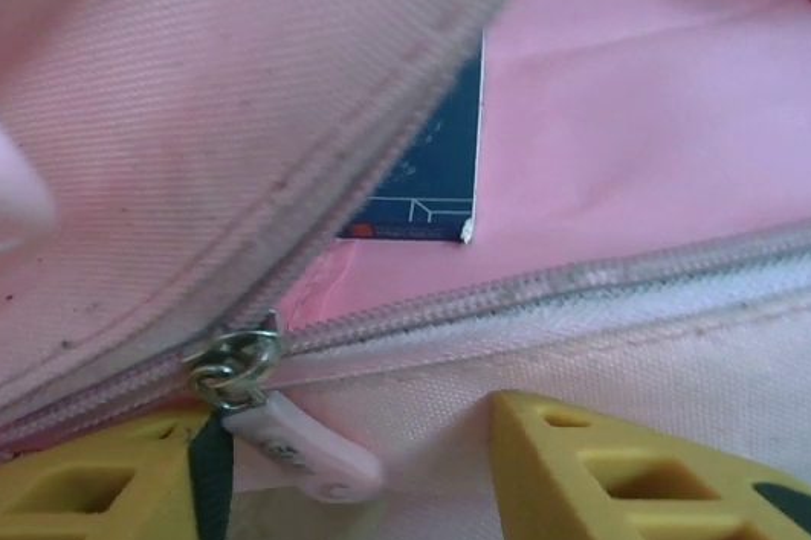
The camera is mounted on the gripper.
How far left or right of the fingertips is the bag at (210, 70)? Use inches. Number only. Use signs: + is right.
-0.7
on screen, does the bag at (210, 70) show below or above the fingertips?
above
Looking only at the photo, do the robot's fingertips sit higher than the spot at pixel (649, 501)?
yes
